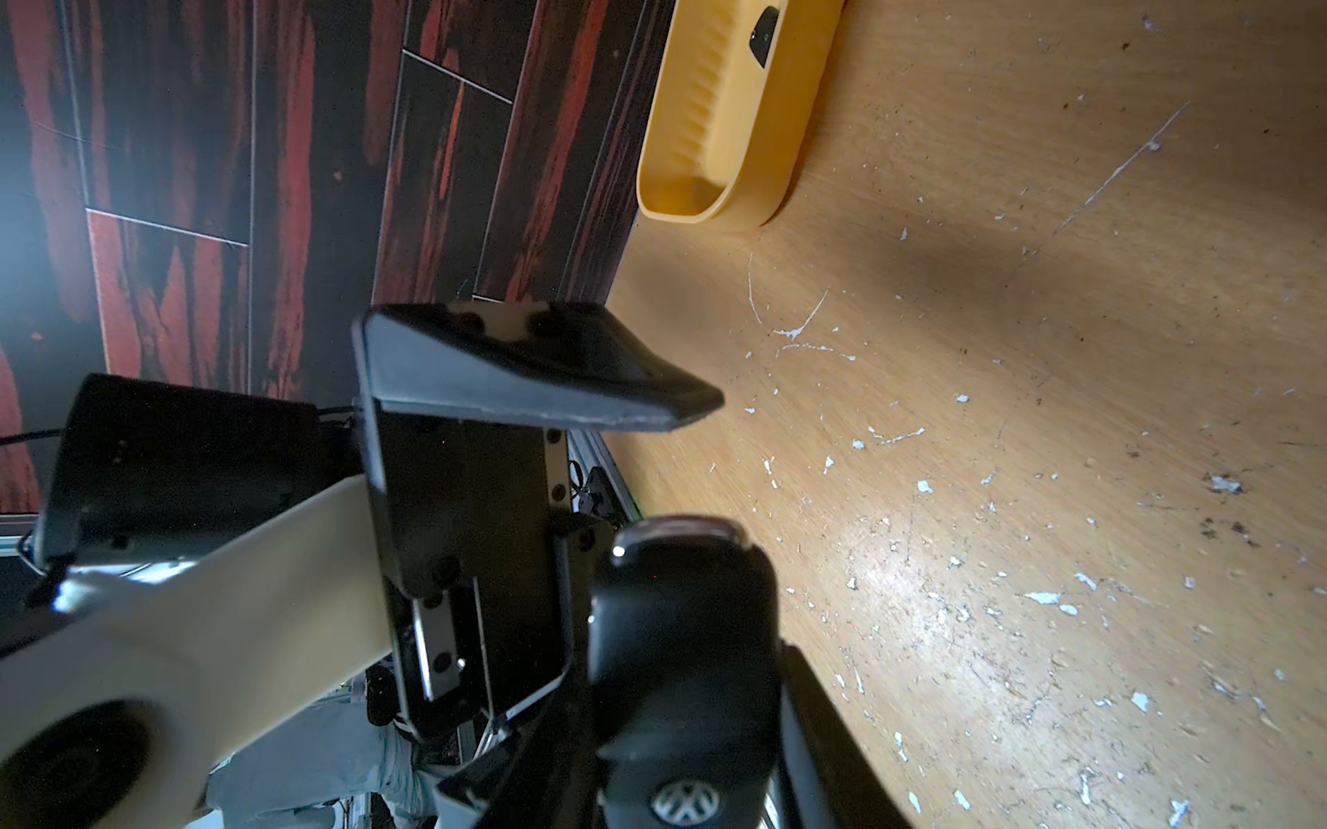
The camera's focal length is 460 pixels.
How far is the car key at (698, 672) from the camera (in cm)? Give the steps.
True size ≈ 3.1 cm
Opposite edges: (589, 674), (779, 671)
Size in the image = √((779 − 589)² + (674 − 671)²) = 190 px
Depth = focal length × true size ÷ size in the image = 460 × 3.1 ÷ 190 = 7.5 cm
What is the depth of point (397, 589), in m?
0.13
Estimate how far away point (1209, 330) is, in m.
0.19
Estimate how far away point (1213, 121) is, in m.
0.20
